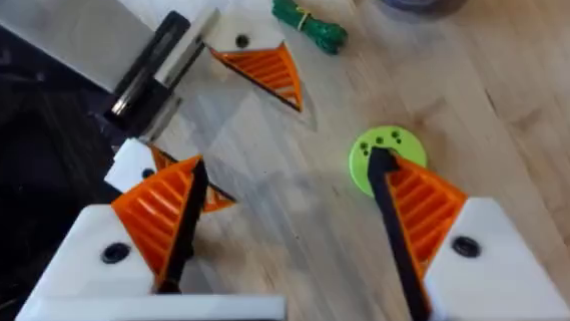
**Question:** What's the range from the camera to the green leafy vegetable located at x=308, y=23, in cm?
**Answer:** 45.0 cm

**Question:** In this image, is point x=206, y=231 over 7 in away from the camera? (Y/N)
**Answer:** Y

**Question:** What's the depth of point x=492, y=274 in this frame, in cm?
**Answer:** 11.3 cm

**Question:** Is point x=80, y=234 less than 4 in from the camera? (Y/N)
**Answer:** N

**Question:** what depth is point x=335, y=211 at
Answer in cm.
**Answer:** 46.2 cm

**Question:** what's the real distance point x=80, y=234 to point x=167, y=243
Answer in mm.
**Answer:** 32 mm

